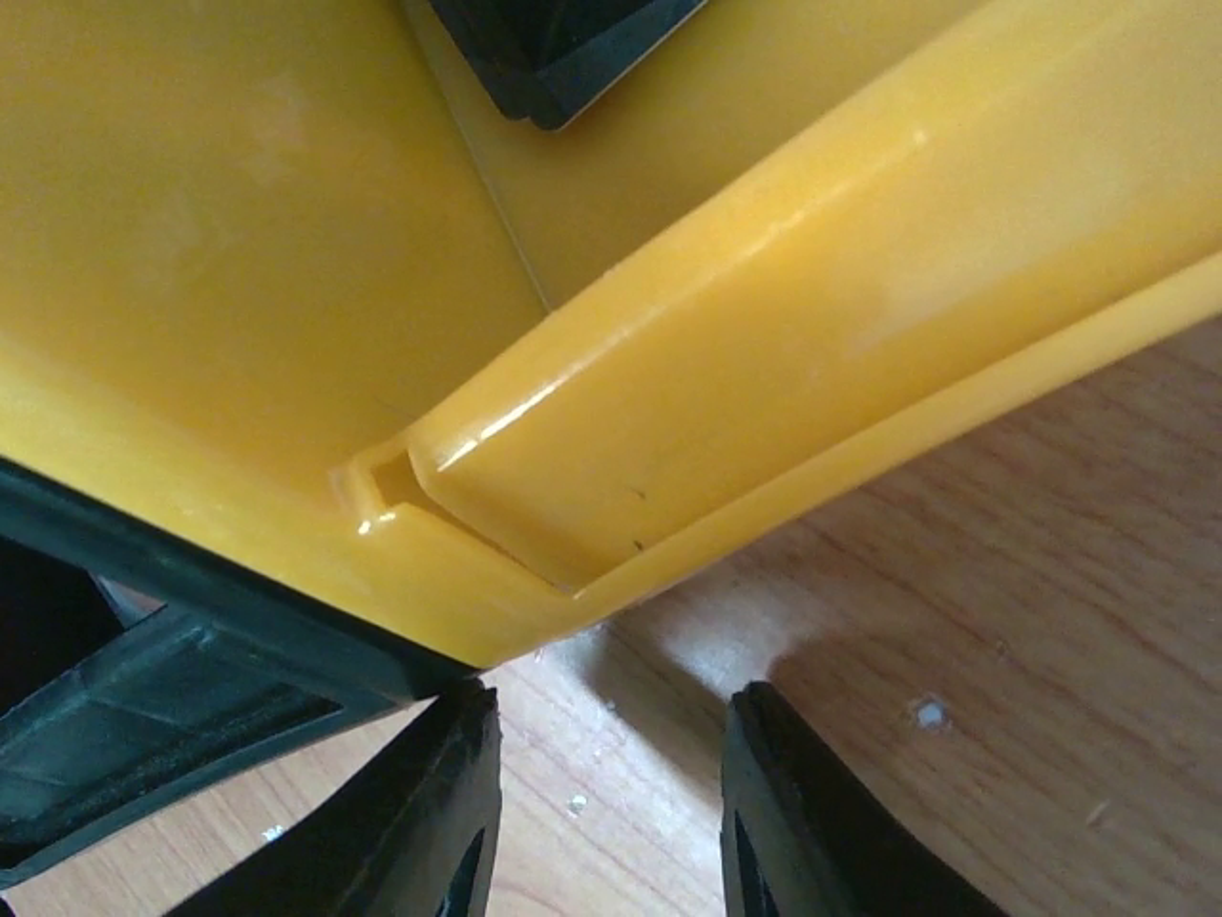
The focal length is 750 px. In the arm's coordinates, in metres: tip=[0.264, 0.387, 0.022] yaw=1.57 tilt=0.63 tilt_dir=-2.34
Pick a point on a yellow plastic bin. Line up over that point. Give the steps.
Yellow plastic bin: at (291, 297)
Where the gripper would land: (651, 686)
Error right in the picture ~ -0.010 m
Error up in the picture ~ 0.048 m
Picture right, in the arm's axes = (cos(yaw), sin(yaw)) = (cos(1.57), sin(1.57)) = (0.001, 1.000)
Picture up, in the arm's axes = (-sin(yaw), cos(yaw)) = (-1.000, 0.001)
Move = error right * picture right + error up * picture up = -0.010 * (0.001, 1.000) + 0.048 * (-1.000, 0.001) = (-0.048, -0.010) m
New position = tip + move = (0.264, 0.387) + (-0.048, -0.010) = (0.216, 0.377) m
Length of the move = sqrt((-0.048)**2 + (-0.010)**2) = 0.049 m
Lined up already (within 0.02 m)? 0.049 >= 0.02, so no
